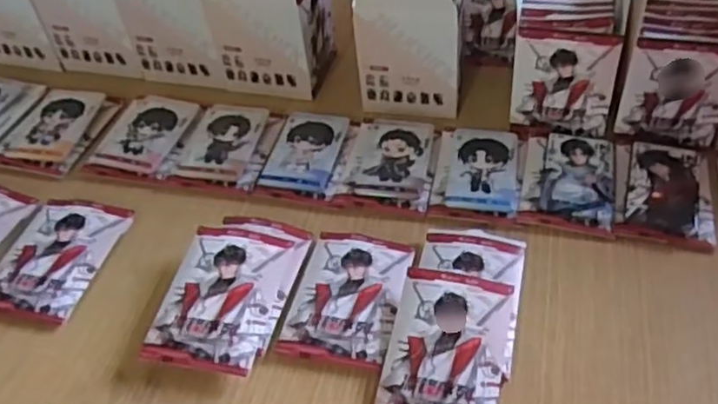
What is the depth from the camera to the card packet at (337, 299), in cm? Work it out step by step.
Edges: (365, 235), (325, 360)
Actual size across the view ≈ 9.0 cm
Size in pixels = sqrt((365 - 325)^2 + (360 - 235)^2) = 131 px
Focal length ≈ 680 px
Depth = focal length * actual size / size in pixels = 680 * 9.0 / 131 = 46.7 cm
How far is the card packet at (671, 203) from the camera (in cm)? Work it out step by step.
Edges: (667, 145), (668, 245)
Actual size across the view ≈ 7.7 cm
Size in pixels = sqrt((668 - 667)^2 + (245 - 145)^2) = 100 px
Depth = focal length * actual size / size in pixels = 680 * 7.7 / 100 = 52.4 cm
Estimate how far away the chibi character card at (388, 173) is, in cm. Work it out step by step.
Edges: (332, 180), (432, 180)
Actual size across the view ≈ 8.1 cm
Size in pixels = 432 - 332 = 100 px
Depth = focal length * actual size / size in pixels = 680 * 8.1 / 100 = 55.1 cm
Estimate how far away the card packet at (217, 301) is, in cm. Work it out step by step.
Edges: (239, 228), (198, 367)
Actual size across the view ≈ 9.7 cm
Size in pixels = sqrt((239 - 198)^2 + (367 - 228)^2) = 145 px
Depth = focal length * actual size / size in pixels = 680 * 9.7 / 145 = 45.5 cm
